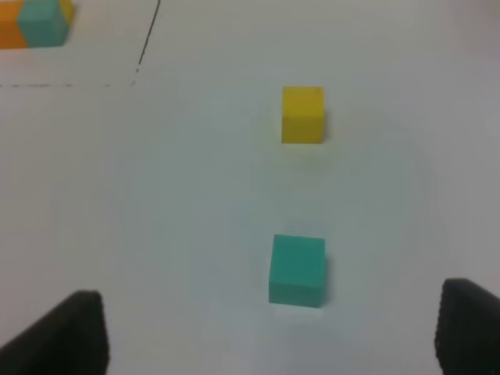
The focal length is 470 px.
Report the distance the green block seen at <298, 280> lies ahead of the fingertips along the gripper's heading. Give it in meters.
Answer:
The fingertips would come level with the green block seen at <298, 280> after a forward move of 0.185 m.
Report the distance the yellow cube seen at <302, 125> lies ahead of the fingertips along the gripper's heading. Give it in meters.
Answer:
The fingertips would come level with the yellow cube seen at <302, 125> after a forward move of 0.326 m.
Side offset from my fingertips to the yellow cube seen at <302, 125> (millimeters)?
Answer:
The left/right displacement of the yellow cube seen at <302, 125> relative to the tool tip is 55 mm to the right.
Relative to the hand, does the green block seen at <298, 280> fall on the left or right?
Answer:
The green block seen at <298, 280> is positioned to the gripper's right.
